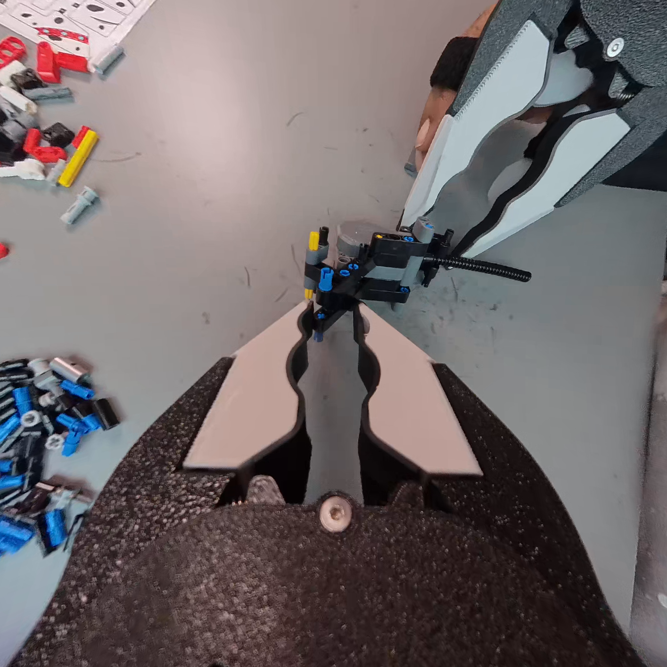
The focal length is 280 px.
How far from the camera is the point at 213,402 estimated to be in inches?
3.12

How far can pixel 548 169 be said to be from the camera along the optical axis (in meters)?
0.148

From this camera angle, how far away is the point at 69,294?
159 mm

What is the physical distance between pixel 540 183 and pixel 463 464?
0.165 m

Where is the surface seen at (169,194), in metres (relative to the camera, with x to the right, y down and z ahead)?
(-0.105, -0.089, 0.178)

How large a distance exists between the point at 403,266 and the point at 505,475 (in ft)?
0.385

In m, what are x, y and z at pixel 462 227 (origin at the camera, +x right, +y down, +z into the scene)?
(0.097, -0.080, 0.210)

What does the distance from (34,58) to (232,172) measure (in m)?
0.141

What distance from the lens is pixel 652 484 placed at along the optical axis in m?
0.184

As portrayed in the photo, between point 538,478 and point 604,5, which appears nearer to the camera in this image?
point 538,478

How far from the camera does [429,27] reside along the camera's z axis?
0.241 metres

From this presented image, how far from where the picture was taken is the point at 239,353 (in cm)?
9.8

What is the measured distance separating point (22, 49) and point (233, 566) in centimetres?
30.8

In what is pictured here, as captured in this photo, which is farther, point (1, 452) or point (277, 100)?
point (277, 100)

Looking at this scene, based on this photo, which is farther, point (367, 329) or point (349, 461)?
point (349, 461)

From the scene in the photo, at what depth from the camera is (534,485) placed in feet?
0.198

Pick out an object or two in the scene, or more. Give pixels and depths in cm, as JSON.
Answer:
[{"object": "black ribbed rod", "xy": [483, 267], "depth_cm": 18.6}, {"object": "printed sheet", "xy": [72, 18], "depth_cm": 18.7}, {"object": "loose grey pin", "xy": [79, 204], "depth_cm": 16.3}]

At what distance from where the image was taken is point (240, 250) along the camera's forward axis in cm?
17.9
